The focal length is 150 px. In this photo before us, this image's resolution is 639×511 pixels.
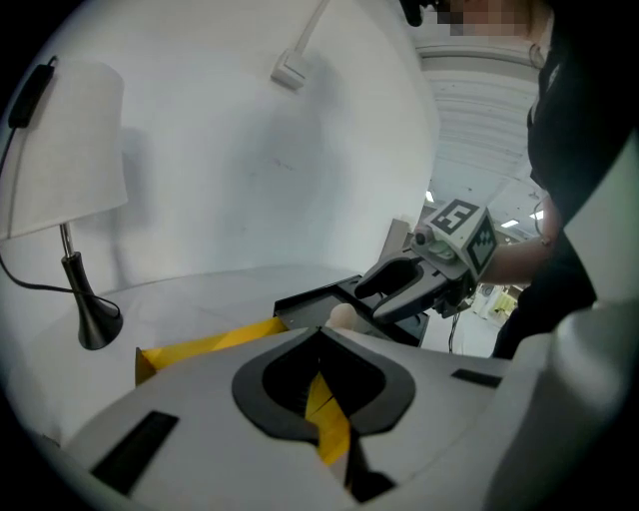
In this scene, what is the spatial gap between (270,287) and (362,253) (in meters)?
0.674

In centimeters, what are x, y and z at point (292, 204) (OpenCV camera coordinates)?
(-7.8, -15.9, 45.2)

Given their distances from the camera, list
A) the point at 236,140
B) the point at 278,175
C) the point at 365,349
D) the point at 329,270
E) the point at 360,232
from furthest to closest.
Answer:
the point at 360,232 > the point at 329,270 > the point at 278,175 > the point at 236,140 > the point at 365,349

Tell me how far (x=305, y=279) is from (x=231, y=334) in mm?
300

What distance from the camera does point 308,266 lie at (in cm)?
56.5

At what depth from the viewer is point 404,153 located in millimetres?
813

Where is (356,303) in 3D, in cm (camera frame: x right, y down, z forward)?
(8.0, 9.8, 28.8)

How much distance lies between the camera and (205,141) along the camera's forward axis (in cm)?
23.4

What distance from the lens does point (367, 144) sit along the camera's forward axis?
22.08 inches

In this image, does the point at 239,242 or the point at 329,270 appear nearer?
the point at 239,242

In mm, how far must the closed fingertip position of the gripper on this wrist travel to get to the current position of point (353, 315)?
120

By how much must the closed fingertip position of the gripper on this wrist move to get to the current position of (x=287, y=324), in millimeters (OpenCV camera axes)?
(-51, 48, 95)

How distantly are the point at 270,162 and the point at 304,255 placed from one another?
344 millimetres

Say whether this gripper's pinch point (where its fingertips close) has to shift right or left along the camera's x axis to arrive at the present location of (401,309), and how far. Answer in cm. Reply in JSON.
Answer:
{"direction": "right", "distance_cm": 8.9}

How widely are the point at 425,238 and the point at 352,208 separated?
20.66 inches

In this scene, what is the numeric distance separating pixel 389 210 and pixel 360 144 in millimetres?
546

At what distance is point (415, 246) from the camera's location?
0.656 ft

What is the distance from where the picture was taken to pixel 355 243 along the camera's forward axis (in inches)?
31.52

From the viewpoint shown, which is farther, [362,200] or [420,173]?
[420,173]

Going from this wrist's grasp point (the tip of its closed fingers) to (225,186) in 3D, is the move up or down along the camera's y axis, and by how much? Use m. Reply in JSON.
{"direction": "up", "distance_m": 0.217}

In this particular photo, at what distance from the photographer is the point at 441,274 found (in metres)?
0.148

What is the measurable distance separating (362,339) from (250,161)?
0.418 m

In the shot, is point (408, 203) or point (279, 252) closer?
point (279, 252)

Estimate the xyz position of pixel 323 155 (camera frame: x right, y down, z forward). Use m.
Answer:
(0.023, -0.335, 0.450)

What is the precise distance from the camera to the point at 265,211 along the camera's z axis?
1.323 ft

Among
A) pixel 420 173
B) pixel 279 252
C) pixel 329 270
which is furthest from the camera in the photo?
pixel 420 173

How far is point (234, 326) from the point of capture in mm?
238
